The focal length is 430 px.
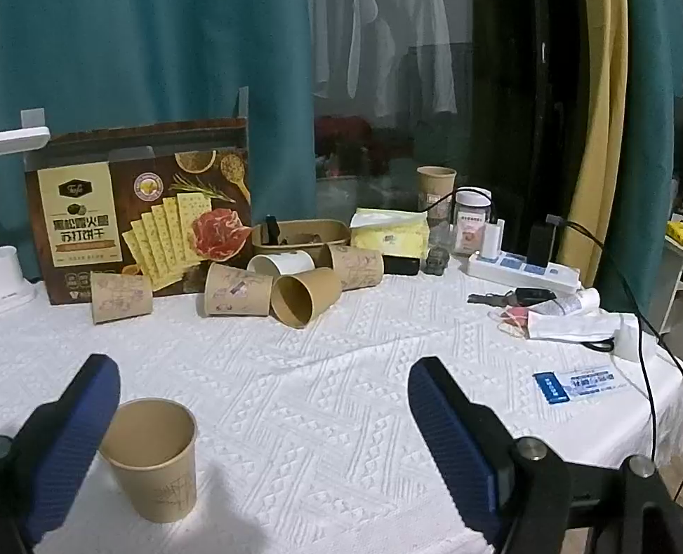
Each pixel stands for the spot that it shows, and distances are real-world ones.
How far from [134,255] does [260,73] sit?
352 millimetres

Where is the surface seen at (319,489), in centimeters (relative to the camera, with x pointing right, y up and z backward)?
(-1.2, -18.1, -33.5)

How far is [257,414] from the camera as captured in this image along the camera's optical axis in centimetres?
41.6

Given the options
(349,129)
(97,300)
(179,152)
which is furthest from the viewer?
(349,129)

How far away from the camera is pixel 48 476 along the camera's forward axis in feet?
0.20

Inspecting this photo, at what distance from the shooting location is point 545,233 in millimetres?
649

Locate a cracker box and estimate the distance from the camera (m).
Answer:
(141,221), 0.567 m

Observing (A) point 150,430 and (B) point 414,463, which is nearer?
(A) point 150,430

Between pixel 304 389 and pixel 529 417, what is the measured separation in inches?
9.72

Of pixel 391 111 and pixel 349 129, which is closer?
pixel 349 129

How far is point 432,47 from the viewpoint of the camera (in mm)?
1347

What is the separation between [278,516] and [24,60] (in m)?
0.73

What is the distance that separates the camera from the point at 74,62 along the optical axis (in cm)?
52.3

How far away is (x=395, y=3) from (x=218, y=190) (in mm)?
1036

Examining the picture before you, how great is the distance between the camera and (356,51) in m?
1.14

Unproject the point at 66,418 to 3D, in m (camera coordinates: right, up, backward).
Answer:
(-0.057, -0.032, -0.075)

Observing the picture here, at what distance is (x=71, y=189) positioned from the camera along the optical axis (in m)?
0.51

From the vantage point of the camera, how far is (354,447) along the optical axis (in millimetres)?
382
